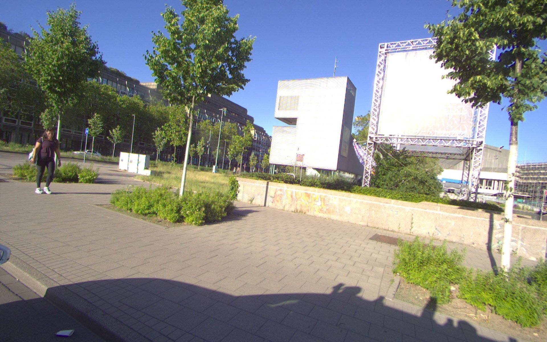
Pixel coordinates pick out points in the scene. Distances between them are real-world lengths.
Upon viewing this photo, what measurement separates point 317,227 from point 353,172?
34.8 metres

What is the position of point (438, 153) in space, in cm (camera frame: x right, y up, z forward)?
(1052, 155, 1805)

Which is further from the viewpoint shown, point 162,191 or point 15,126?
point 15,126

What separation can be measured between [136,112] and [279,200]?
6782cm

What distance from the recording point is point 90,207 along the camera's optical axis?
6767 millimetres

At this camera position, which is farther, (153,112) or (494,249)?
(153,112)

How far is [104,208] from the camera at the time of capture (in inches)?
271

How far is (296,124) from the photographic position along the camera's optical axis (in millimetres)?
41073

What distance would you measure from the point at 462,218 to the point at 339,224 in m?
3.27

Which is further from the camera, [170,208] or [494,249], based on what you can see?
[494,249]

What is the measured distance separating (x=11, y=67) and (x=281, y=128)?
46.3m

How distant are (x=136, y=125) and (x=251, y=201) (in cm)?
6477

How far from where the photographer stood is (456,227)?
25.2 ft

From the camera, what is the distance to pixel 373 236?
7363 millimetres

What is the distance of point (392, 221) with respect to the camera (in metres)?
8.48

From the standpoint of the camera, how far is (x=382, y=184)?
16.3m

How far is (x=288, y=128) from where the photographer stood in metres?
37.2

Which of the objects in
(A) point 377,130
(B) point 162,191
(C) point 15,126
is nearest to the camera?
(B) point 162,191

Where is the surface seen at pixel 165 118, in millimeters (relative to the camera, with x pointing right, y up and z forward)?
(-30111, 15998, 77136)

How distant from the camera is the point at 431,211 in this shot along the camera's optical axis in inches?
316

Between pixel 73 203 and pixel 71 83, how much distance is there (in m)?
6.55

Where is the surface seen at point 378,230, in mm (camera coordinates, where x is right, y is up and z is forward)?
(3032, -1463, 8186)

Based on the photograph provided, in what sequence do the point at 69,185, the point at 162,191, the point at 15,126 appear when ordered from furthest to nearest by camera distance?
1. the point at 15,126
2. the point at 69,185
3. the point at 162,191
